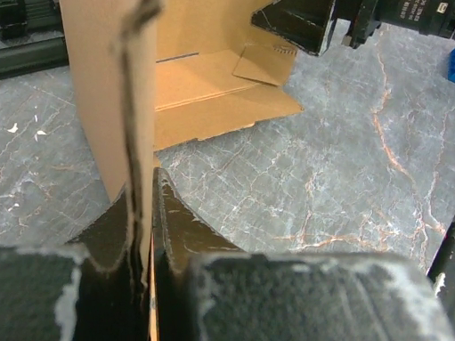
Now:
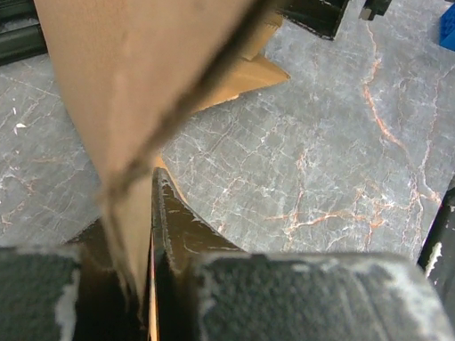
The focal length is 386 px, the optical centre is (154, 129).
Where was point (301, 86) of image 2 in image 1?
[312, 112]
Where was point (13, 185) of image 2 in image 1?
[31, 190]
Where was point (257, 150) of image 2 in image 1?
[268, 171]
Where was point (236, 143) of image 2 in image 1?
[247, 163]
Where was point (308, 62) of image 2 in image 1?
[320, 89]
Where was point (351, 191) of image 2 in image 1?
[357, 217]
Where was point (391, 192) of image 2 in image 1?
[397, 220]
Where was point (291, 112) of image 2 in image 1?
[302, 136]
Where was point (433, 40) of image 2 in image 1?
[442, 74]
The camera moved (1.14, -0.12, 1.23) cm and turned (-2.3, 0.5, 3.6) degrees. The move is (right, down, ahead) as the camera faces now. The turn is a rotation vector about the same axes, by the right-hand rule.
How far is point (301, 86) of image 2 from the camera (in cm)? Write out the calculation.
Same point in image 1: (312, 112)
Lens distortion: small
Without the rotation = (312, 112) rotated by (2.3, -0.5, -3.6) degrees = (307, 87)
Disparity in x = 307 − 301 = 6 px, too small to triangulate
Depth by eye ≈ 40.9 cm
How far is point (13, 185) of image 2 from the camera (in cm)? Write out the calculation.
Same point in image 1: (31, 190)
Lens distortion: small
Without the rotation = (31, 190) rotated by (2.3, -0.5, -3.6) degrees = (32, 182)
Disparity in x = 32 − 13 = 19 px
Pixels from centre = 32 − 154 = -122 px
Depth = (focal length × move right − pixels from centre × move ahead) ÷ disparity = (386 × 1.14 − (-122) × 1.23) ÷ 19 = (440.04 − (-150.06)) ÷ 19 = 590.1 ÷ 19 = 31.1 cm
